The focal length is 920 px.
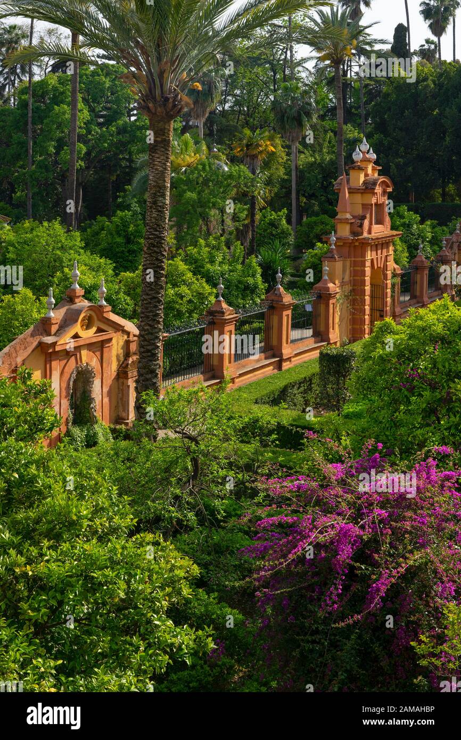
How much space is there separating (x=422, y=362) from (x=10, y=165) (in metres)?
39.8

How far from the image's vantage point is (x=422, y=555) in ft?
33.0

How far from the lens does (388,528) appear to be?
10586 millimetres

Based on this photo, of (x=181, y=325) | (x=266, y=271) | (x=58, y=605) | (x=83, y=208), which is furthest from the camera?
(x=83, y=208)

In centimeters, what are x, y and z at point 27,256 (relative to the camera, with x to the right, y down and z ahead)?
(-570, -317, 2575)

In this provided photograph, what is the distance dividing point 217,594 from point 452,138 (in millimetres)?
44617

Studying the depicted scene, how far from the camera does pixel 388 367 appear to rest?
44.8 ft

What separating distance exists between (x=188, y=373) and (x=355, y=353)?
4.09 m

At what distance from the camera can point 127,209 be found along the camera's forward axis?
43.4m

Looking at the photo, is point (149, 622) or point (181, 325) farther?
point (181, 325)

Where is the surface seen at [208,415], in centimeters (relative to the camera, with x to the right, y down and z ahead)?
(-32, 67, 1345)

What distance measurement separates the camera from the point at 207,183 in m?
33.4

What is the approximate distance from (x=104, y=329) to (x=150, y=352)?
1623mm

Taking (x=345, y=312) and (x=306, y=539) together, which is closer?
(x=306, y=539)

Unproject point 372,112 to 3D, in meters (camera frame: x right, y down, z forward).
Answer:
(8.66, -15.69, 55.81)

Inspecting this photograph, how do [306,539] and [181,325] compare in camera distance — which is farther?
[181,325]

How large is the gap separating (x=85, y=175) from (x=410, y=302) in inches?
915

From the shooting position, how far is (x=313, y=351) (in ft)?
87.9

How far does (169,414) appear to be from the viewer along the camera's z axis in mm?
13328

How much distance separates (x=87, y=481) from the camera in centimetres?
924

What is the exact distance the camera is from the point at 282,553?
10.6 meters

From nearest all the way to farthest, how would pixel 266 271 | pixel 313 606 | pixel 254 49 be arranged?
pixel 313 606 → pixel 254 49 → pixel 266 271

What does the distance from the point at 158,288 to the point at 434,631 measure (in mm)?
9076
